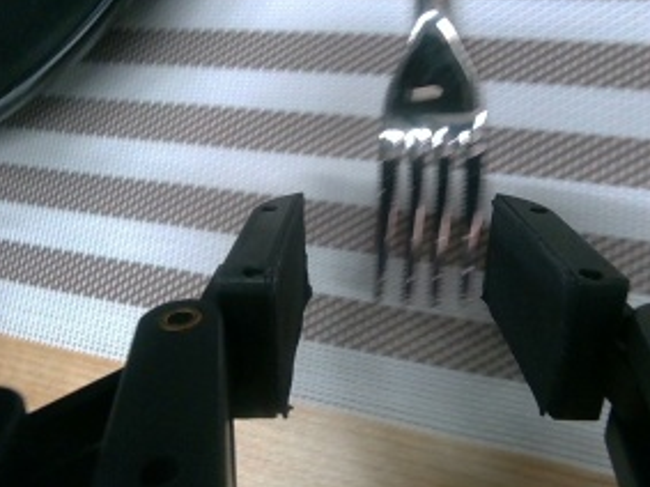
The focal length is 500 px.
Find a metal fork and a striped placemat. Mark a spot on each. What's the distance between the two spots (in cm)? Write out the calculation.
Metal fork: pixel (435, 113), depth ≈ 12.1 cm
Striped placemat: pixel (40, 230), depth ≈ 14.5 cm
Offset across the image ≈ 11.5 cm
Depth offset = 14.5 - 12.1 = 2.4 cm
Distance = √(offset across the image² + depth offset²) = √(11.5² + 2.4²) = 11.7 cm
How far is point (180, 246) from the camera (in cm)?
13.3
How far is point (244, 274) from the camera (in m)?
0.072
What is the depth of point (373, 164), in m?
0.124
